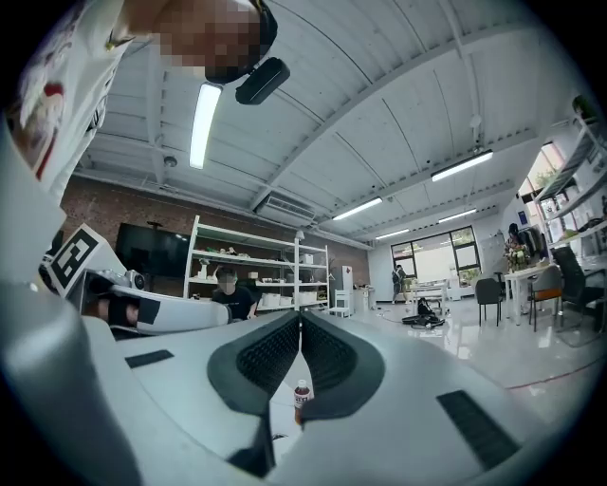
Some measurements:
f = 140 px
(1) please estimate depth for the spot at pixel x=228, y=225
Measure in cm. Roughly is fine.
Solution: Close to 292 cm.
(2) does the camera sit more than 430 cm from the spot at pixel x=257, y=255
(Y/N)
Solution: N
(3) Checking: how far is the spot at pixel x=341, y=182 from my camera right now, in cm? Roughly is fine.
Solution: Somewhere near 268 cm.
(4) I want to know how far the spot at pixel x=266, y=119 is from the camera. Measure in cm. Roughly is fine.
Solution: That's 146 cm.
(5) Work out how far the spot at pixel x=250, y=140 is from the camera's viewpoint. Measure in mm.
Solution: 1741 mm from the camera.
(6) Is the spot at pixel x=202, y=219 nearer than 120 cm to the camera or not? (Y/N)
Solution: N
